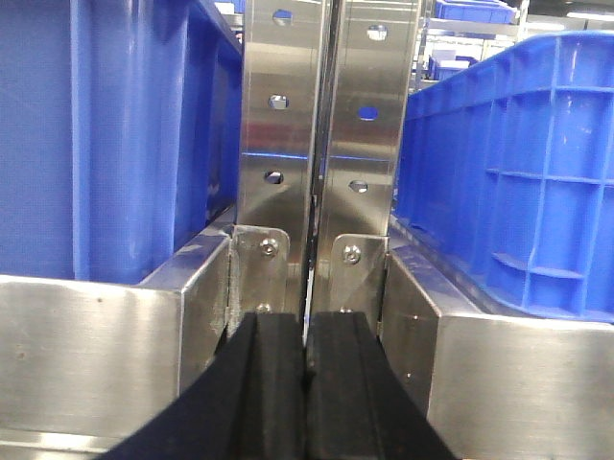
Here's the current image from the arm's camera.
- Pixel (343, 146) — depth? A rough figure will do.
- 32 centimetres
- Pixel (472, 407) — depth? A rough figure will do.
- 22 centimetres
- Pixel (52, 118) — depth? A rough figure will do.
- 23 centimetres
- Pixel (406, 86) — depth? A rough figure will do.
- 31 centimetres
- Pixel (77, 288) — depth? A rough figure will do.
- 21 centimetres
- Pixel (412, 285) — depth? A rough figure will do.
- 29 centimetres
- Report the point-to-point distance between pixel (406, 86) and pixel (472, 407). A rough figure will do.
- 20 centimetres
